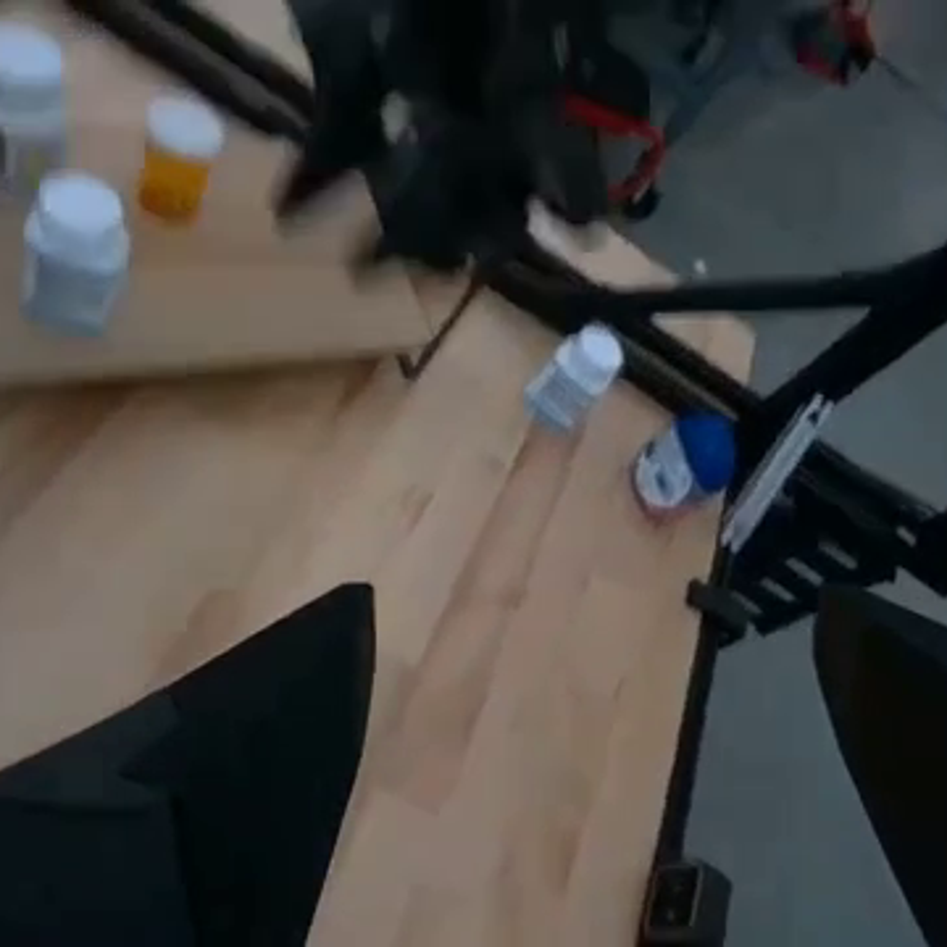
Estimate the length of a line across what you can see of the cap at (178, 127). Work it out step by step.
True size ≈ 4.4 cm
Edges: (148, 127), (222, 127)
Size in the image = 222 − 148 = 74 px
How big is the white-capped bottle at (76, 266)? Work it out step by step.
True size ≈ 9.1 cm
Edges: (76, 174), (76, 332)
Size in the image = 332 − 174 = 158 px
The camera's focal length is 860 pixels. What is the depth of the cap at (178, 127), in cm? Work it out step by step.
Distance from the camera = focal length × true size / size in the image = 860 × 4.4 / 74 = 51.1 cm
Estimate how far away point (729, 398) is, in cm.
84.4
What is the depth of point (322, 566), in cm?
55.6
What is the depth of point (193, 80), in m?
0.709
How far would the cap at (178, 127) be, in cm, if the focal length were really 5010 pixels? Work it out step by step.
Distance from the camera = focal length × true size / size in the image = 5010 × 4.4 / 74 = 297.9 cm
